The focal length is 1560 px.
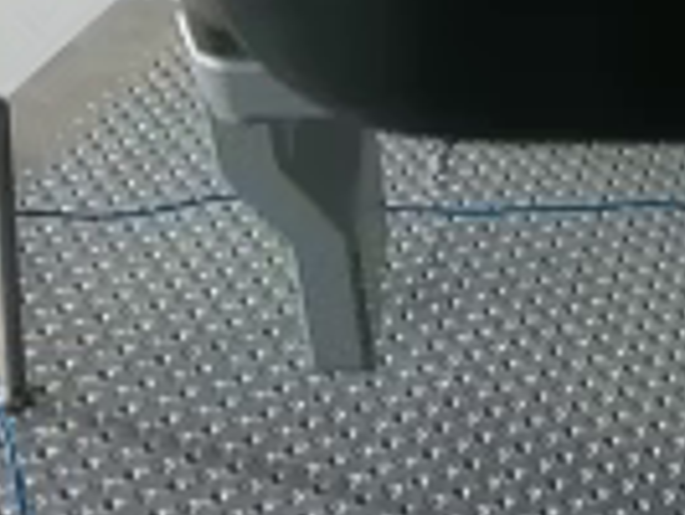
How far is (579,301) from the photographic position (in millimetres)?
836

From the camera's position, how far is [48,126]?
3.105 feet

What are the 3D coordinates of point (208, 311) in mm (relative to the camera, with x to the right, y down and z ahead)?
(-67, 27, 807)

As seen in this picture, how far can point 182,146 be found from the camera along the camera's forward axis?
0.94m

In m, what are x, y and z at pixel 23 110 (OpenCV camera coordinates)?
(-0.187, -0.087, 0.959)

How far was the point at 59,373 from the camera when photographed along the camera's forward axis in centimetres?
76.1

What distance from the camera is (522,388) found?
2.533 ft

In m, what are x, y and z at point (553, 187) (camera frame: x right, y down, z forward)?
(0.126, -0.042, 0.932)

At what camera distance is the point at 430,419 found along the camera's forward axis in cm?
74.8

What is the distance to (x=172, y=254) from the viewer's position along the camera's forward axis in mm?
848

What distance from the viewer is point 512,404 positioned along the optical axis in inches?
29.98

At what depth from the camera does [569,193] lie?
92.6cm
